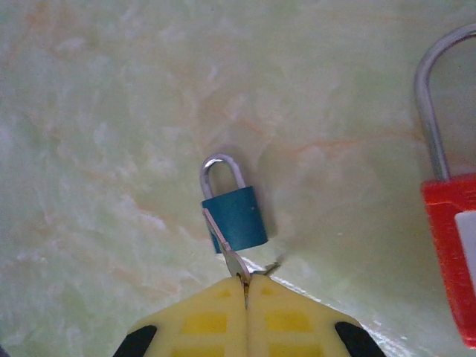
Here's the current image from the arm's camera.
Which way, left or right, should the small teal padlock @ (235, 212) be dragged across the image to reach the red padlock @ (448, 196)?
right
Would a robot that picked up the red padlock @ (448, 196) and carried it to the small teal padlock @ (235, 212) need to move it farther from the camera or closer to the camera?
farther
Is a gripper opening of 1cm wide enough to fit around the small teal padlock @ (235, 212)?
No.
